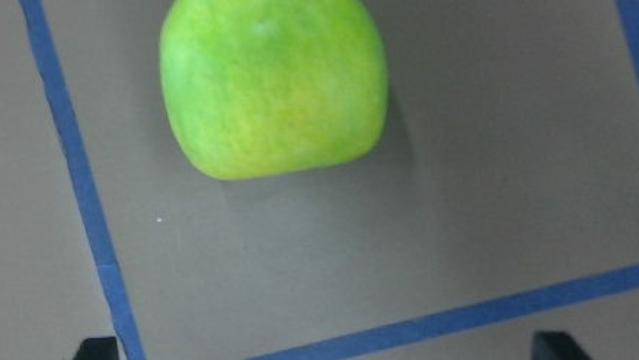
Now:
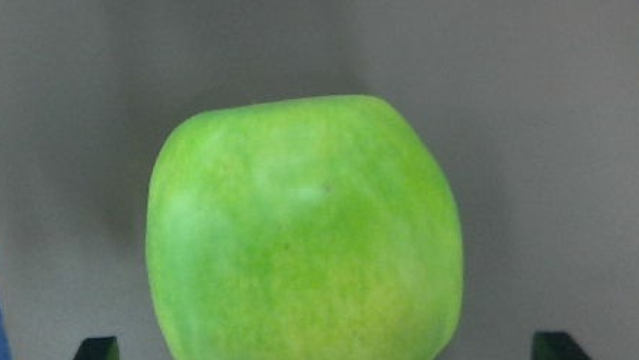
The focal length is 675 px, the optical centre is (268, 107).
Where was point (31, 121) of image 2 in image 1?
[93, 3]
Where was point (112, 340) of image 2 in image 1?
on the gripper
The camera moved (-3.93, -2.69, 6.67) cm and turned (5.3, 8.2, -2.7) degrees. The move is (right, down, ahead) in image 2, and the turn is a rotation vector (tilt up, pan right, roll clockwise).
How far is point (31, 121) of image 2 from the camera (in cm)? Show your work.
In image 1: (93, 3)
Lens distortion: small
Without the rotation = (93, 3) rotated by (-5.3, -8.2, 2.7) degrees = (-8, 52)
Shift in y = 52 − 121 = -69 px
Pixels from centre = 52 − 107 = -55 px
Depth = (focal length × move down − pixels from centre × move ahead) ÷ shift = (675 × (-2.69) − (-55) × 6.67) ÷ (-69) = (-1815.75 − (-366.85)) ÷ (-69) = -1448.9 ÷ (-69) = 21.0 cm
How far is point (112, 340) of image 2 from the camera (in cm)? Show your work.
In image 1: it moves with the camera, so can't triangulate
Estimated depth ≈ 14.3 cm
